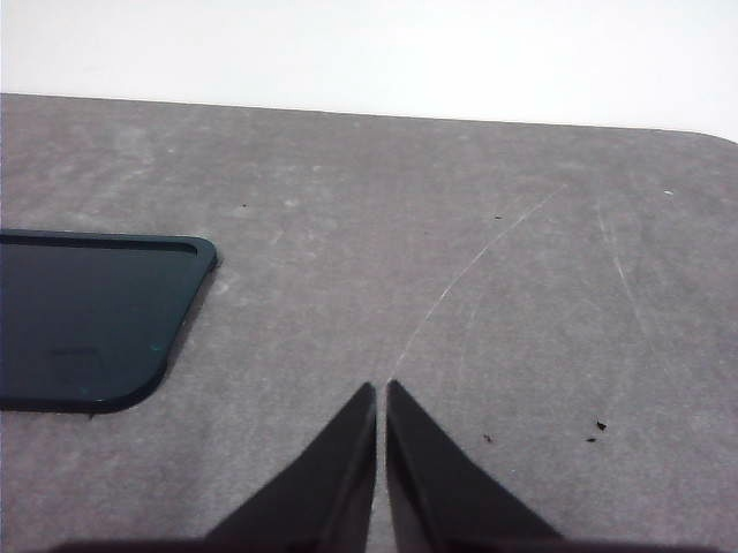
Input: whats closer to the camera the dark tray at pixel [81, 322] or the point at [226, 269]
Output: Closer: the dark tray at pixel [81, 322]
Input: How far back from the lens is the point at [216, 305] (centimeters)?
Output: 33.0 centimeters or so.
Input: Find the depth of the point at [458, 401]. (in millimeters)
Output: 275 millimeters.
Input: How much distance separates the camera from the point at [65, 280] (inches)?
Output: The camera is 13.3 inches from the point at [65, 280].
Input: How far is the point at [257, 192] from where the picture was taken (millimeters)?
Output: Around 468 millimeters.
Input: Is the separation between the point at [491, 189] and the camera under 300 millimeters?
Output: no
